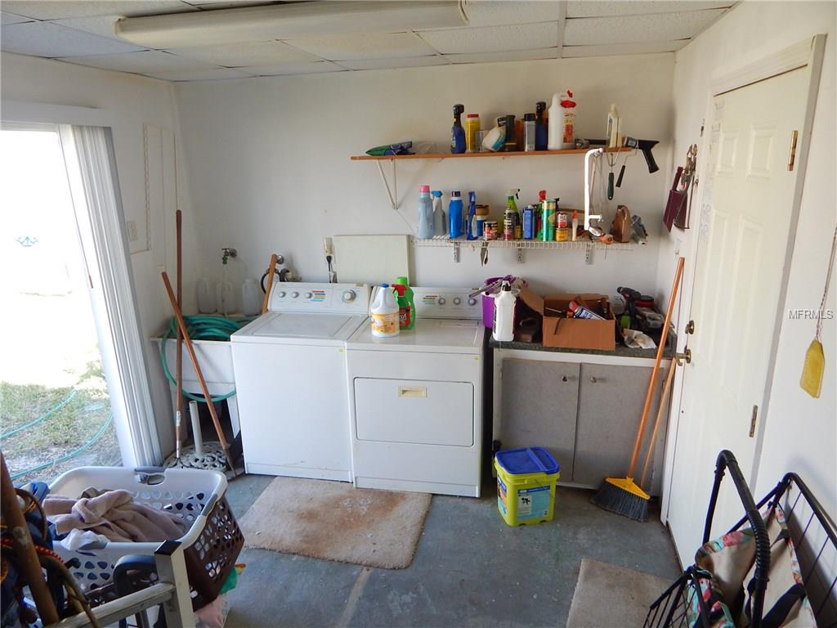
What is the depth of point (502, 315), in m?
2.81
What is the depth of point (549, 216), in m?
2.85
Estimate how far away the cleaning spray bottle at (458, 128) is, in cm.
300.6
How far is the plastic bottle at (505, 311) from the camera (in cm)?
286.3
